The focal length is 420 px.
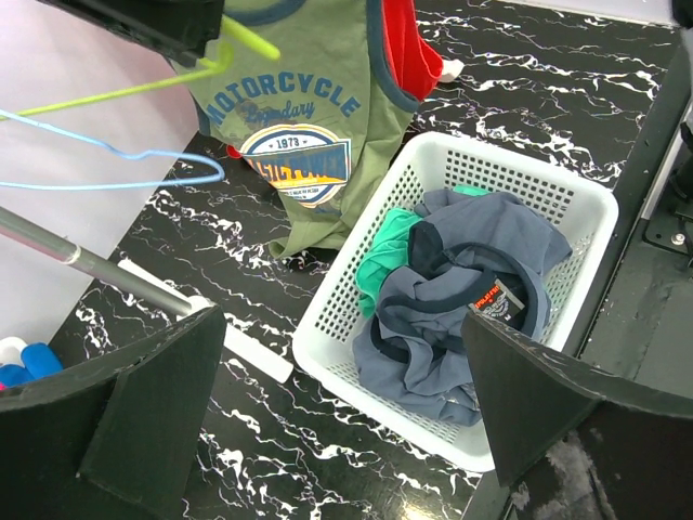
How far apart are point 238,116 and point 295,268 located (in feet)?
0.768

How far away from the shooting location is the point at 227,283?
2.230ft

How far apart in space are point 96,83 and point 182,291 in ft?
1.111

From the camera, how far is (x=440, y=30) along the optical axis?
74.9cm

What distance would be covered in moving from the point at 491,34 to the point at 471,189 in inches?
13.42

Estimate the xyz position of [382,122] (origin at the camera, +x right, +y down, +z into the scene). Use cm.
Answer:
(4.7, -19.1, 57.2)

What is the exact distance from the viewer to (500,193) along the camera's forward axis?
50.0 centimetres

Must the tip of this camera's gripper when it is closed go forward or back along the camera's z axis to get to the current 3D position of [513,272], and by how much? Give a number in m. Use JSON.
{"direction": "forward", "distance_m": 0.288}

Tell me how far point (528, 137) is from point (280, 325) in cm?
46.9

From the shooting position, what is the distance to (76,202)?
67.1cm

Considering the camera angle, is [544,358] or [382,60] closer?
[544,358]

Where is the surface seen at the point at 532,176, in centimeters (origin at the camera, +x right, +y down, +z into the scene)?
(22.2, -10.6, 50.6)

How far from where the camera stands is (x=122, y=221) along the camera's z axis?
2.491 feet

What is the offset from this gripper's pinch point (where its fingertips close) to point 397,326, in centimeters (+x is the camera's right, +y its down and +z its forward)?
(5.7, 5.1, 32.3)

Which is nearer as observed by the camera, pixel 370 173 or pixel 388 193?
pixel 388 193

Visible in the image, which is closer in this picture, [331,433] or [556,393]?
[556,393]

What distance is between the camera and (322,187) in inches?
23.68

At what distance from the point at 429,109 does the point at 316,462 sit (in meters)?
0.563

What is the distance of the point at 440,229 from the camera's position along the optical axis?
48.5 cm

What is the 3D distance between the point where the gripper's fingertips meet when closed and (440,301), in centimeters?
31.0

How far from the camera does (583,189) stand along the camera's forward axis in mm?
478

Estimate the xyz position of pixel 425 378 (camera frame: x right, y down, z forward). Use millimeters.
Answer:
(85, 127, 468)

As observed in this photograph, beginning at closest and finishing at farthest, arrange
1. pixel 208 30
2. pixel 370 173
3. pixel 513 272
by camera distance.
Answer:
pixel 208 30 → pixel 513 272 → pixel 370 173

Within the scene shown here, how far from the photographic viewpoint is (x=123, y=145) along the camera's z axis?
702mm

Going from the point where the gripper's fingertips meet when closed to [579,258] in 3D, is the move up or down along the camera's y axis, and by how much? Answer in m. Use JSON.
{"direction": "up", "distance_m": 0.026}

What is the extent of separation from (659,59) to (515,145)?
0.248 meters

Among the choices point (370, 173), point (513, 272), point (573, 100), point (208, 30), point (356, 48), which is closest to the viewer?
point (208, 30)
